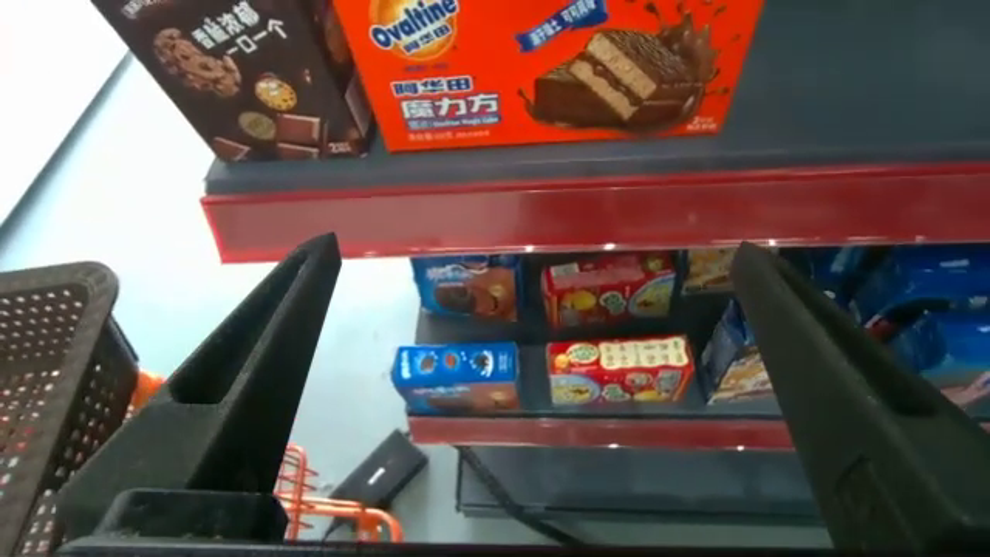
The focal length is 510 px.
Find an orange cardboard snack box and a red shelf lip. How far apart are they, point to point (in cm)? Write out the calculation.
Orange cardboard snack box: at (534, 70), depth ≈ 23.4 cm
Red shelf lip: at (874, 203), depth ≈ 24.5 cm
Gap in the image plane ≈ 17.6 cm
Depth gap = 24.5 − 23.4 = 1.1 cm
Total distance = √(gap in the image plane² + depth gap²) = √(17.6² + 1.1²) = 17.6 cm
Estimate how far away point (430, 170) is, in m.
0.270
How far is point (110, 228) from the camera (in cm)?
156.9
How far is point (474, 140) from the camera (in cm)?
26.9
